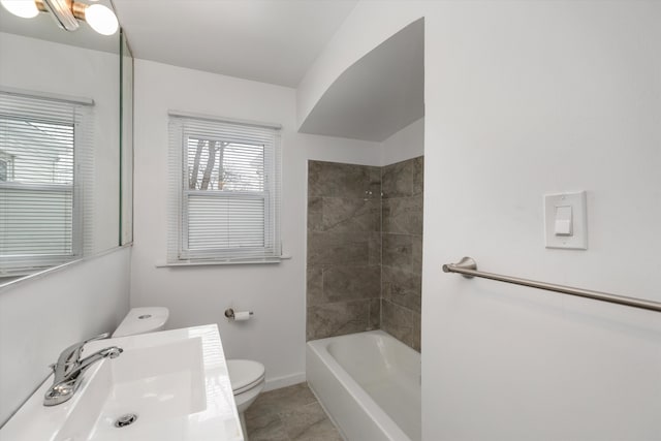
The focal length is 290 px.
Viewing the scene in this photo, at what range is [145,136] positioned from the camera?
2002 mm

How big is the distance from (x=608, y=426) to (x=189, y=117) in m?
2.49

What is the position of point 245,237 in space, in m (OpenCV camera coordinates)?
(-0.67, 0.13, 2.29)

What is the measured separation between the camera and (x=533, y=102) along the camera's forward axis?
0.74 metres

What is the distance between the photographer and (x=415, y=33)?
1224 millimetres

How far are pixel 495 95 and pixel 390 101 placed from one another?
1.24 meters

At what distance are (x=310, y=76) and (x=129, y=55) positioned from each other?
1182 millimetres

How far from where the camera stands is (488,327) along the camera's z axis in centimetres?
85

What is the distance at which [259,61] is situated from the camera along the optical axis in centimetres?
205

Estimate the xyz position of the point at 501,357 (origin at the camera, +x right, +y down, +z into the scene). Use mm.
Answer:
(480, 386, 814)

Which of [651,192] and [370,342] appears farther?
[370,342]

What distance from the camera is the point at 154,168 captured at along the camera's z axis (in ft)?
6.64

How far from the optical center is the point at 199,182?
2.15 meters

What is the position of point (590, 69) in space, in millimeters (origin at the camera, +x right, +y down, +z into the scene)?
(561, -326, 625)

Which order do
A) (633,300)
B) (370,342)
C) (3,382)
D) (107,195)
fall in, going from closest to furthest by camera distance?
(633,300)
(3,382)
(107,195)
(370,342)

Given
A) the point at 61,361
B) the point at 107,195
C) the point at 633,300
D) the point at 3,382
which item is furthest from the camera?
the point at 107,195

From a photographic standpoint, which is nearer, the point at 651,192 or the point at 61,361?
the point at 651,192

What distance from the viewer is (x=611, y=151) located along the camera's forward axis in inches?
23.3

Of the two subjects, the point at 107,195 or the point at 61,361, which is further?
the point at 107,195

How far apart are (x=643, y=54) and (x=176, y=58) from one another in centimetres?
235

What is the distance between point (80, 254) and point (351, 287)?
6.36 ft

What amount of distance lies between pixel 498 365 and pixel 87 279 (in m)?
1.55

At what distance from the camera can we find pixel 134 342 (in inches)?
44.7
